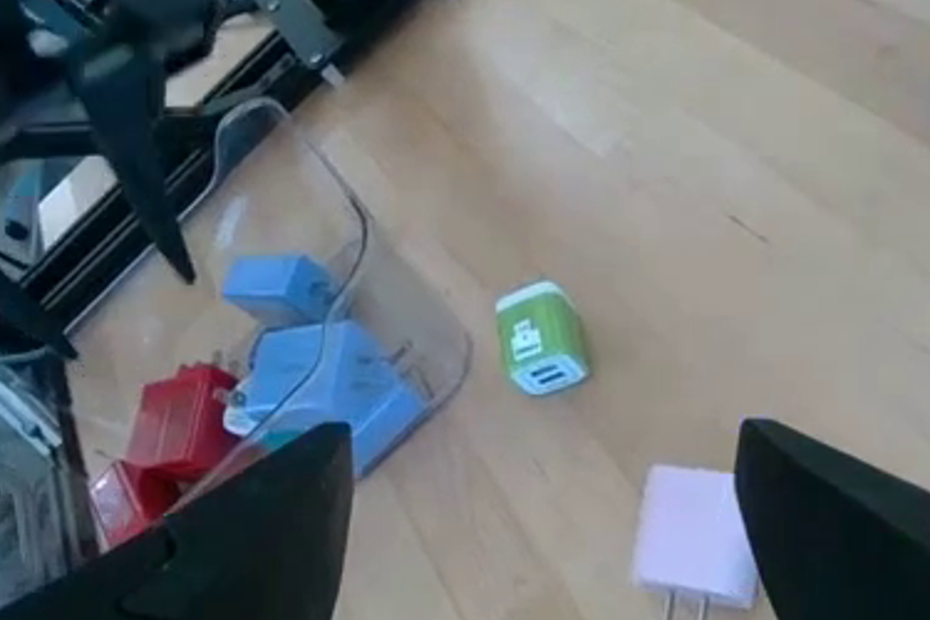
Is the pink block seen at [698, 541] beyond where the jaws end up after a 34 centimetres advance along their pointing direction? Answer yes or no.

no

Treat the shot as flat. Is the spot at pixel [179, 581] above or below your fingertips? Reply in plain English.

The spot at pixel [179, 581] appears below the fingertips in the shot.

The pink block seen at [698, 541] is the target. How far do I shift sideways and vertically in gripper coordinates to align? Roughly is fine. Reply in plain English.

It's 7 centimetres to the right and 12 centimetres down.

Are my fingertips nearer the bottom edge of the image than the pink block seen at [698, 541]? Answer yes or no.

No.

